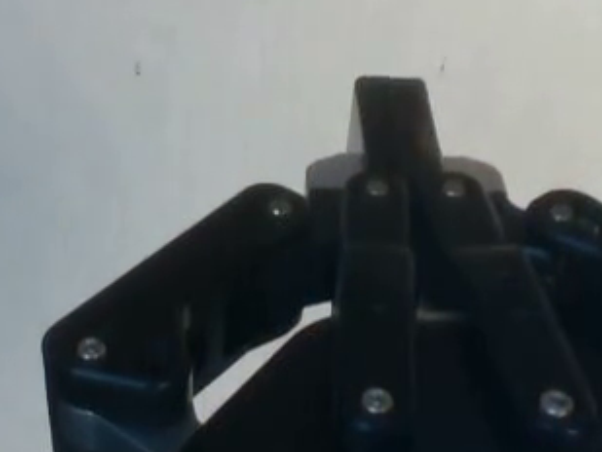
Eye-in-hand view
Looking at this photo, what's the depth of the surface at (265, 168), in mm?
Seen from the camera, the surface at (265, 168) lies at a depth of 483 millimetres.

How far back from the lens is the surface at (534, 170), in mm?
The z-distance from the camera to the surface at (534, 170) is 487 millimetres.

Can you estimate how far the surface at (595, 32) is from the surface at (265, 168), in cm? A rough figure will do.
Taking depth into account, the surface at (265, 168) and the surface at (595, 32) are 13 centimetres apart.

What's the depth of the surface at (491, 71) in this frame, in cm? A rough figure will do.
Relative to the camera, the surface at (491, 71) sits at a depth of 46 centimetres.

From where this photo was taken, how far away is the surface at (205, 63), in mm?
The surface at (205, 63) appears at a camera distance of 458 millimetres.

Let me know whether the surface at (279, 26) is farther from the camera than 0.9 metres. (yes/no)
No

